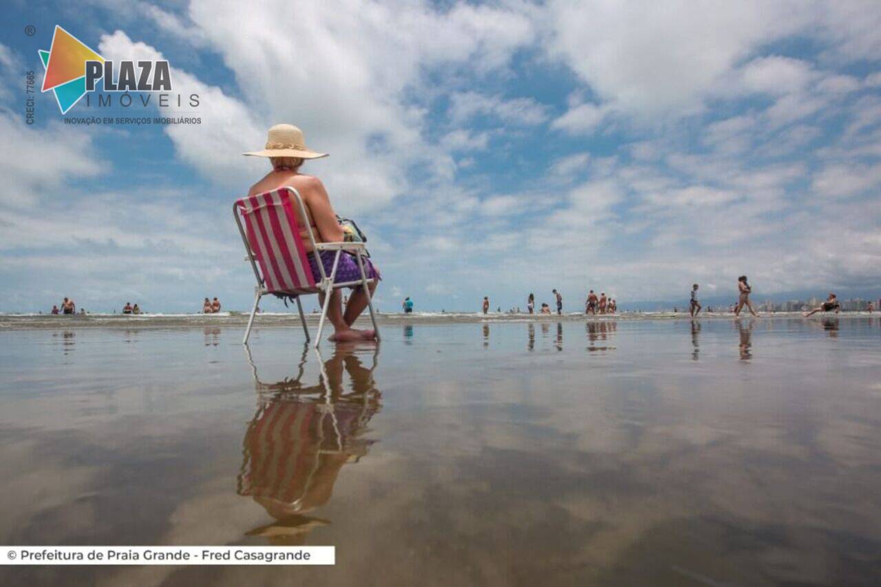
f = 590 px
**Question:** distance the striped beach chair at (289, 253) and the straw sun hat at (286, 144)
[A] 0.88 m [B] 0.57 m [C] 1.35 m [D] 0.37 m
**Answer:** [B]

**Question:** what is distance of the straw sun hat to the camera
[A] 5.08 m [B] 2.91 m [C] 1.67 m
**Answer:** [B]

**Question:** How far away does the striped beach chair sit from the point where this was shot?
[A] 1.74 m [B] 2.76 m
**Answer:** [B]

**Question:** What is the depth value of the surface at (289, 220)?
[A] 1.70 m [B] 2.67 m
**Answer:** [B]

